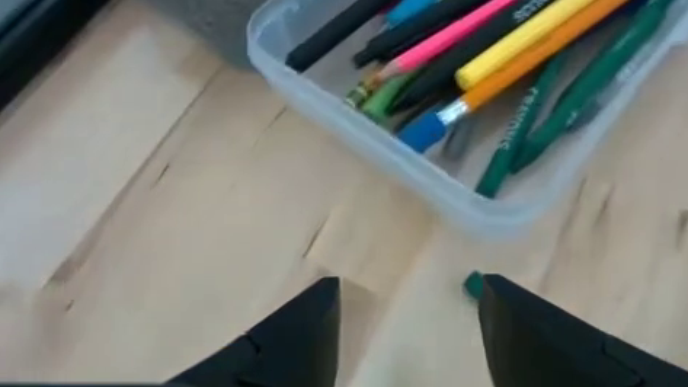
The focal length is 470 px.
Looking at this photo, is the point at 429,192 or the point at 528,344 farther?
the point at 429,192

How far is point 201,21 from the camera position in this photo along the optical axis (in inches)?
9.84

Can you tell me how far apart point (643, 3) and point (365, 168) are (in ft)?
0.436

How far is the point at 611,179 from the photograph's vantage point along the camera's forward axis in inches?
6.87

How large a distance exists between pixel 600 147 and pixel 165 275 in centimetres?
17.9

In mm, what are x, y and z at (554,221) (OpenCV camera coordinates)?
(79, 11, 171)

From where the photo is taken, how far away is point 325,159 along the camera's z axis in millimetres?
201

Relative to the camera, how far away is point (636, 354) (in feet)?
0.211

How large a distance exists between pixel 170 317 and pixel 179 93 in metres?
0.110

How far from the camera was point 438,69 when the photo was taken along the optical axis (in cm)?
18.1

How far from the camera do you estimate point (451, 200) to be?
14.7cm

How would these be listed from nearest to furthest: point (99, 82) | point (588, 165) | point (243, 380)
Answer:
1. point (243, 380)
2. point (588, 165)
3. point (99, 82)

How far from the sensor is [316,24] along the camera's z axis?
206mm

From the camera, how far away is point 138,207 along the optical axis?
8.13 inches

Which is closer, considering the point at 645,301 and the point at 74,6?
the point at 645,301

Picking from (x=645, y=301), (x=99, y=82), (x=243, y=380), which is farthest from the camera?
(x=99, y=82)

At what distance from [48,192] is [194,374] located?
0.638ft

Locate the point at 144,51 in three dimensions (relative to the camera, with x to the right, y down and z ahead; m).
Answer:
(-0.102, -0.073, 0.252)

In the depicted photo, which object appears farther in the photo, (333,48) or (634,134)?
(333,48)

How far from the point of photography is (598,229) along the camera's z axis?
166 mm

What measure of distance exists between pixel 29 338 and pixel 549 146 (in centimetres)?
21.3

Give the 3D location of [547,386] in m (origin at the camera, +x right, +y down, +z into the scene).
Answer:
(0.032, 0.030, 0.071)

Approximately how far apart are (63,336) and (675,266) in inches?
8.94
